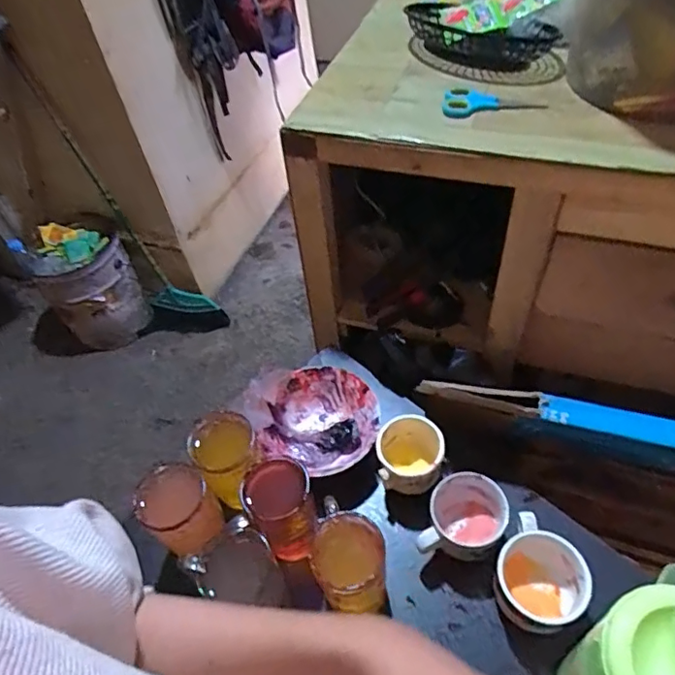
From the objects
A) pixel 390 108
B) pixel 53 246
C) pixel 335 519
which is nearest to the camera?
pixel 335 519

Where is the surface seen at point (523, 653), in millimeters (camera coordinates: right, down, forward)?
(192, 327, 563)

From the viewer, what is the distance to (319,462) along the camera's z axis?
27.05 inches

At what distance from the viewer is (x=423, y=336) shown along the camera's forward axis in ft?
2.836

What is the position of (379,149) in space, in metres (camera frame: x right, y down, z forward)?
(0.050, -0.224, 0.647)

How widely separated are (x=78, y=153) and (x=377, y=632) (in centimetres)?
181.3

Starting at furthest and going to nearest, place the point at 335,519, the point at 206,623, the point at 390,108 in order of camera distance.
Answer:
1. the point at 390,108
2. the point at 335,519
3. the point at 206,623

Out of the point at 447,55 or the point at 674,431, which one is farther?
the point at 447,55

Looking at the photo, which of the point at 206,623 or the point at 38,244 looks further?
the point at 38,244

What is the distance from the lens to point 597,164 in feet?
1.900

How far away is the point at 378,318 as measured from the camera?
0.887 m

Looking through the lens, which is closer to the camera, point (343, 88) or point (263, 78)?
point (343, 88)

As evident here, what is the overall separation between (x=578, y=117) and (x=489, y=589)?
53.4 cm

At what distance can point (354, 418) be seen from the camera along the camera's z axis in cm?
72.4

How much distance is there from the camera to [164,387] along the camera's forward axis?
1838 millimetres

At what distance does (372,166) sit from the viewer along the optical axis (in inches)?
26.10

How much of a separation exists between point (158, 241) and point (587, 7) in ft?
4.688

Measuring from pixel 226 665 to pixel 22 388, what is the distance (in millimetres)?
1857

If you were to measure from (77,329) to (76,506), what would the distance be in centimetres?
159.1

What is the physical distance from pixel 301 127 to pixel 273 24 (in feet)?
4.722

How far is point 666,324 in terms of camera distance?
711 mm

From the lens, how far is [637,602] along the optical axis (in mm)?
398

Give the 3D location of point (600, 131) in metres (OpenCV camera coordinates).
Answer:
(0.288, -0.226, 0.594)
